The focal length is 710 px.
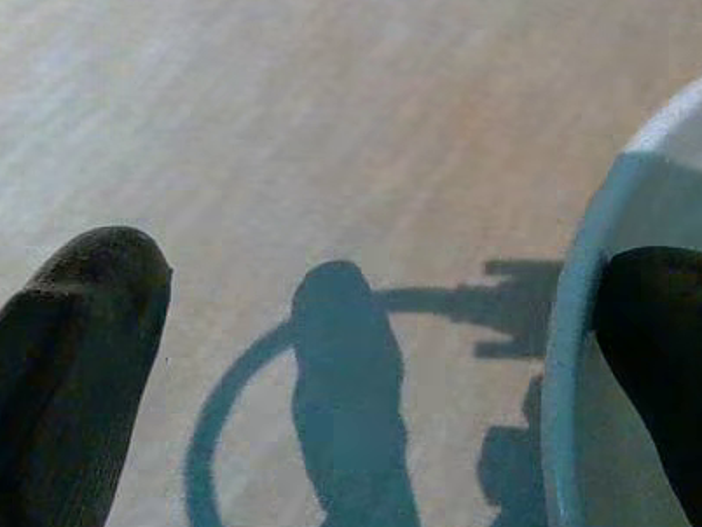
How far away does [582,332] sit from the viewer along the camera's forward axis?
9.5cm

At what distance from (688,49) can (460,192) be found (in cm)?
8.3

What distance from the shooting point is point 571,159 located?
0.183m

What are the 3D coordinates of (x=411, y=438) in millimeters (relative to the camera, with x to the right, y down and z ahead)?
(13, 37, 152)

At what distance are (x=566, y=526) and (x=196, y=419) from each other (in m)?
0.092

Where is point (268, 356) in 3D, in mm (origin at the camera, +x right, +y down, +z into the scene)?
(-19, 21, 162)

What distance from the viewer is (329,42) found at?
20.7 cm

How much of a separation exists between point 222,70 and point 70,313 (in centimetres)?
14.4

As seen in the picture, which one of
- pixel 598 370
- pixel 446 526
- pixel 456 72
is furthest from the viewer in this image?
pixel 456 72

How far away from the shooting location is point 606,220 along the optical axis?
101 millimetres

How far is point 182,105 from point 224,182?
3.1 centimetres

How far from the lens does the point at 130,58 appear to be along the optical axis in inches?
8.18

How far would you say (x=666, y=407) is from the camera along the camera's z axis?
0.083 metres

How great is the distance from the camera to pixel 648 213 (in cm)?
11.1

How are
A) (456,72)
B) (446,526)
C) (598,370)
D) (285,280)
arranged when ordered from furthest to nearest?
(456,72), (285,280), (446,526), (598,370)

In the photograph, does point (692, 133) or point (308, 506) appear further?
point (308, 506)

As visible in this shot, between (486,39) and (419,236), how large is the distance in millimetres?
70

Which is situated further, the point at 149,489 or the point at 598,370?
the point at 149,489

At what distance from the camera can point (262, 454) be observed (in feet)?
0.499

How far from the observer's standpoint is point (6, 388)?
6.5cm

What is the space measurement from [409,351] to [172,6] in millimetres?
136

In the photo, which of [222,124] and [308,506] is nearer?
[308,506]

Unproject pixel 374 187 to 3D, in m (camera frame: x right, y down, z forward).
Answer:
(0.006, -0.020, 0.182)
